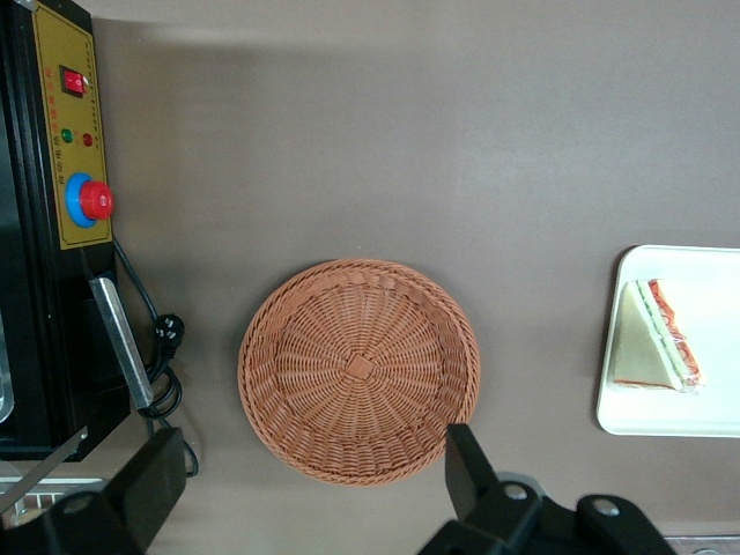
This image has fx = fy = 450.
I'd like the distance from the camera to the basket at x=360, y=370. Measure in inches.
22.8 in.
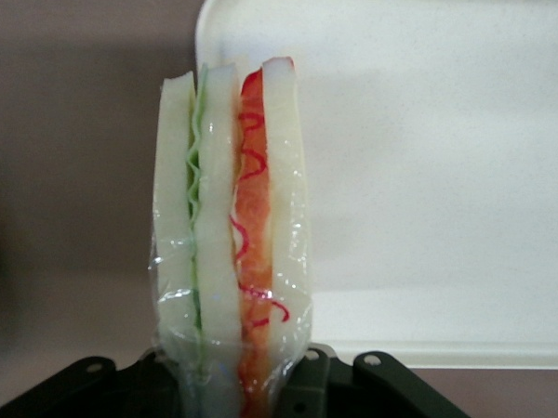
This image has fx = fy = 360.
I'd like the distance from the camera to the tray at x=426, y=179. Measure in inches.
8.7 in.
